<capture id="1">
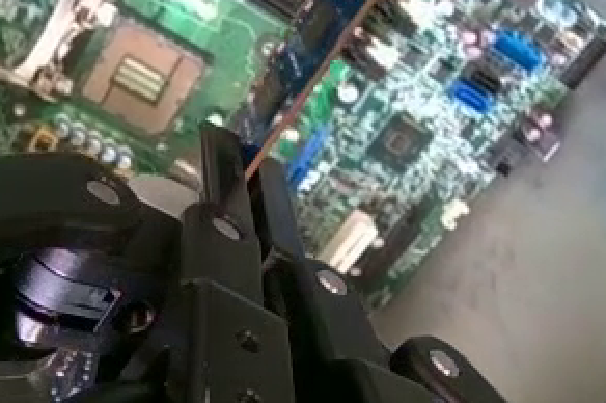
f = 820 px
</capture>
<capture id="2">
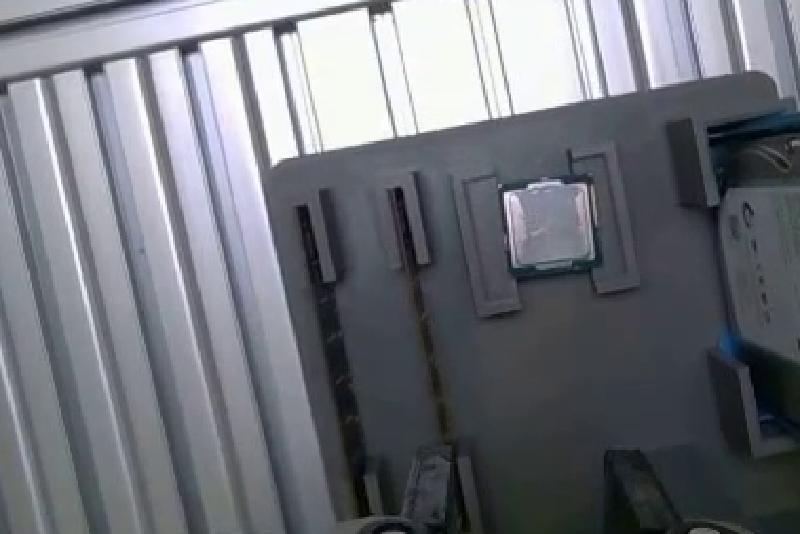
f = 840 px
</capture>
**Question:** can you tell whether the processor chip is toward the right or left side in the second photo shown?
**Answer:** Right

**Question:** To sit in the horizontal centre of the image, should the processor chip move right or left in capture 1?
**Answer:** Right

